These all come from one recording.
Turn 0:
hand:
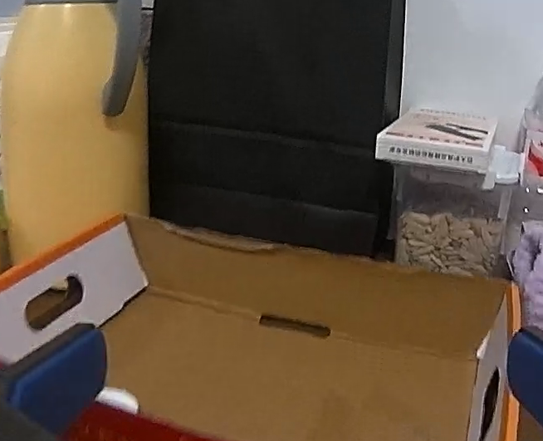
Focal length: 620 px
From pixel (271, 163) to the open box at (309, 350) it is 20.9cm.
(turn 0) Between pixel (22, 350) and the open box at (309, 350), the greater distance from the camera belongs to the open box at (309, 350).
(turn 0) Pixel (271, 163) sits 60.3cm from the camera.
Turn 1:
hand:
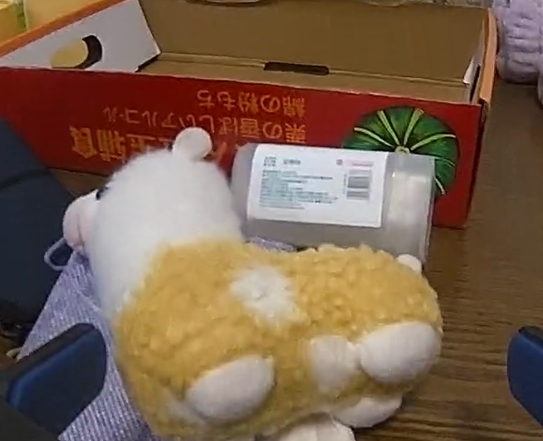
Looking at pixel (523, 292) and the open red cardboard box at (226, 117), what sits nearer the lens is pixel (523, 292).
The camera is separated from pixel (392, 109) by 28.6cm.
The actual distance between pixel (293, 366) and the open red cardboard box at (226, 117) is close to 18.1cm.
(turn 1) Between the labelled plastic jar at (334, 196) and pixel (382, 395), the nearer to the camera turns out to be pixel (382, 395).
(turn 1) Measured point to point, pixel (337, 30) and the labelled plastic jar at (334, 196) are 30.1cm apart.
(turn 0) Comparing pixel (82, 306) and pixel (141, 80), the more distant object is pixel (141, 80).
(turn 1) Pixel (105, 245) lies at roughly 19.9cm from the camera.
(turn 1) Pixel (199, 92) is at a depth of 31.7cm.
